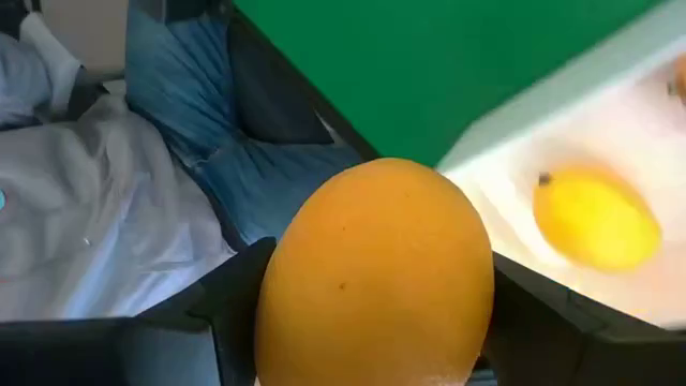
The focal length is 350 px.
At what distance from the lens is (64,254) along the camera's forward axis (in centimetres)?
49.0

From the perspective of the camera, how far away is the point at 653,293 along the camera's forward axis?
194 millimetres

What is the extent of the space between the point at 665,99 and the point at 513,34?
79 mm

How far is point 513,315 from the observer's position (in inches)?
3.12

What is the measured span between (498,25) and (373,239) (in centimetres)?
17.2

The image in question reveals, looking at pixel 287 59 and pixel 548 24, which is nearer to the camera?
pixel 548 24

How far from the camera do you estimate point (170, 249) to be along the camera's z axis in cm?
59.3

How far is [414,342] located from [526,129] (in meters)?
0.100

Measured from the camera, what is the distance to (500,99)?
20.8 cm

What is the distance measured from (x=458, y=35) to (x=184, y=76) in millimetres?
567

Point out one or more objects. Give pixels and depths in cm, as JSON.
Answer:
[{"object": "orange fruit", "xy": [375, 272], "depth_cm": 7.0}, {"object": "yellow fruit", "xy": [597, 221], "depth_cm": 17.0}]

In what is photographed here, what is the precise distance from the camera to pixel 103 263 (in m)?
0.516

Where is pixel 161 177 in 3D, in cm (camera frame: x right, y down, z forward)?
(-32.3, -3.0, 60.9)

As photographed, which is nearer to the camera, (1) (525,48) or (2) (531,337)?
(2) (531,337)

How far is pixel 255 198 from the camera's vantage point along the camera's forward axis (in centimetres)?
68.2

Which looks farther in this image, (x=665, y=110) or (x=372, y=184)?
(x=665, y=110)

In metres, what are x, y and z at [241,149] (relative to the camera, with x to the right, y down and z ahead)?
(-0.207, -0.090, 0.698)

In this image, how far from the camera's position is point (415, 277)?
0.070 m
